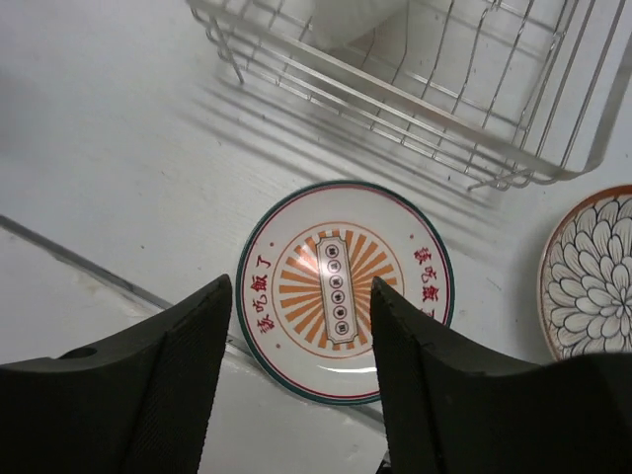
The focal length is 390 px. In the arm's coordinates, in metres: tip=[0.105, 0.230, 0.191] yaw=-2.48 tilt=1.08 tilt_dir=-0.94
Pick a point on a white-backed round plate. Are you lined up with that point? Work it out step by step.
White-backed round plate: pixel (312, 257)
Where the gripper would land if lowered straight down: (295, 302)
Error right in the image ≈ 0.014 m
Error up in the image ≈ 0.039 m
Image right, in the arm's axes = (cos(yaw), sin(yaw)) = (cos(-2.48), sin(-2.48)) = (-0.789, -0.614)
Image up, in the arm's axes = (-sin(yaw), cos(yaw)) = (0.614, -0.789)
Move = error right · image right + error up · image up = 0.014 · (-0.789, -0.614) + 0.039 · (0.614, -0.789) = (0.013, -0.039) m
Target = tip + move = (0.105, 0.230) + (0.013, -0.039) = (0.118, 0.191) m
Distance to move = √(0.013² + (-0.039)²) = 0.041 m
Lined up (within 0.02 m)? 0.041 ≥ 0.02, so no
